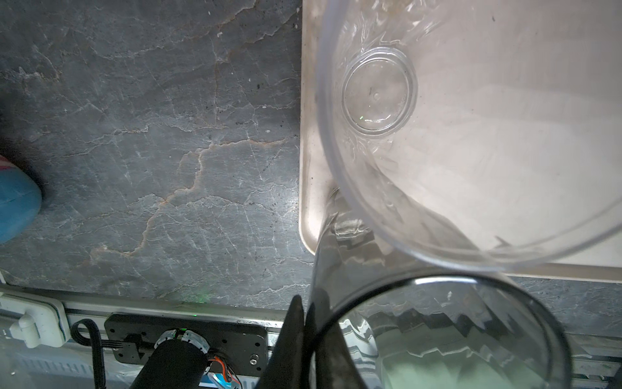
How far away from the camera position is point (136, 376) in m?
0.265

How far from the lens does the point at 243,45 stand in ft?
0.558

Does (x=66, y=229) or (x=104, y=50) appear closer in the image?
(x=104, y=50)

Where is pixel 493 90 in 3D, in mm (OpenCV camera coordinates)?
(141, -69, 167)

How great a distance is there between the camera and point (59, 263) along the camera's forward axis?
0.822 ft

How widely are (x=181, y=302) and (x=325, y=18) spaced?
310 mm

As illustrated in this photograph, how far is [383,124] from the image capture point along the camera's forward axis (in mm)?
180

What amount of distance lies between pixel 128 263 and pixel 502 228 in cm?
38.8

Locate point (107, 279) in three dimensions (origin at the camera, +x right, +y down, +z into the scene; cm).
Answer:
(-23.7, 10.2, 25.4)

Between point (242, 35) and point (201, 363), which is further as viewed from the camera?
point (201, 363)

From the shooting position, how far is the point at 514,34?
15.5cm

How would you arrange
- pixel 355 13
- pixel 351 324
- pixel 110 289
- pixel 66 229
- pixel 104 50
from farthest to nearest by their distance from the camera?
pixel 110 289, pixel 66 229, pixel 104 50, pixel 355 13, pixel 351 324

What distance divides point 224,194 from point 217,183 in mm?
12

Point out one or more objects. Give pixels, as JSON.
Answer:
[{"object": "clear glass", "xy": [437, 135]}, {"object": "smoky grey glass", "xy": [437, 336]}]

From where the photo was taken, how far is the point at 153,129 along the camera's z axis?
19.5 cm

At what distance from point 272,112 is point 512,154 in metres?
0.203

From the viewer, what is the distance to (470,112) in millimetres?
172

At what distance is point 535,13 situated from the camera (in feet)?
0.493
